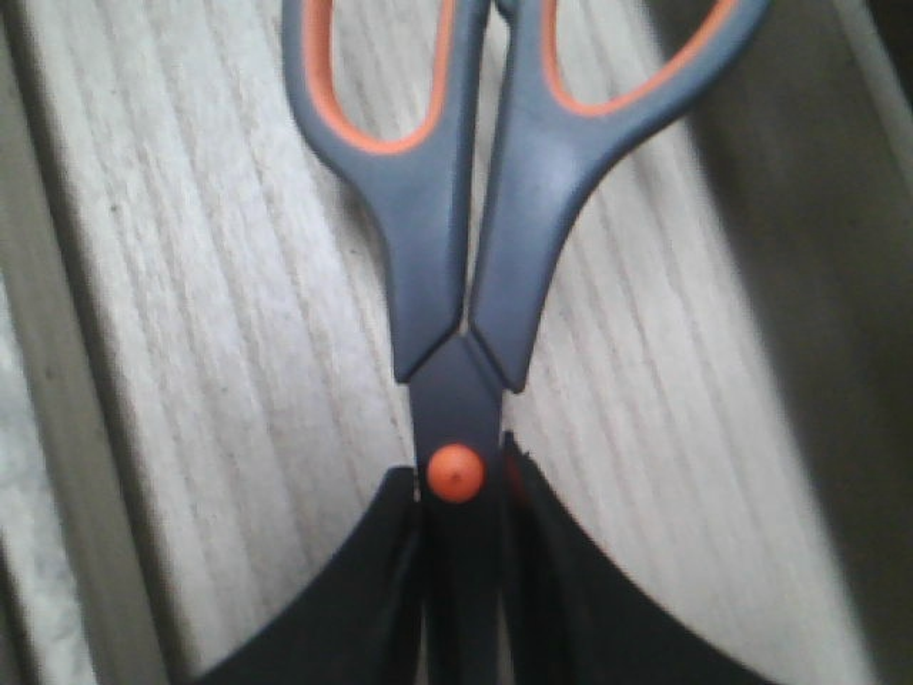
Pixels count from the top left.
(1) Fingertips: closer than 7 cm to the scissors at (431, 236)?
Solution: yes
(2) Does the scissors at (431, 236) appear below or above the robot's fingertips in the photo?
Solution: above
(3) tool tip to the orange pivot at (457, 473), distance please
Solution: approx. 19 mm
